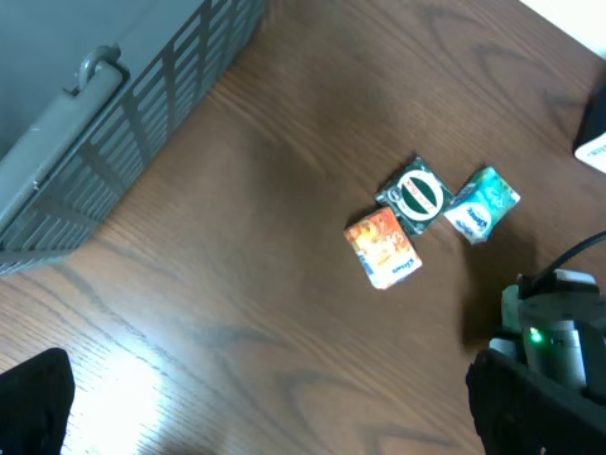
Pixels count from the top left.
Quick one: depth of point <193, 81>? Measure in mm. 328
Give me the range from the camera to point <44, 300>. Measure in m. 0.380
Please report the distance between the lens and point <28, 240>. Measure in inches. 9.4
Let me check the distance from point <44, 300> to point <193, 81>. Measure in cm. 25.7
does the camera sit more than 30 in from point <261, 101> no
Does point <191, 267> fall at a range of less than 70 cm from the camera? yes
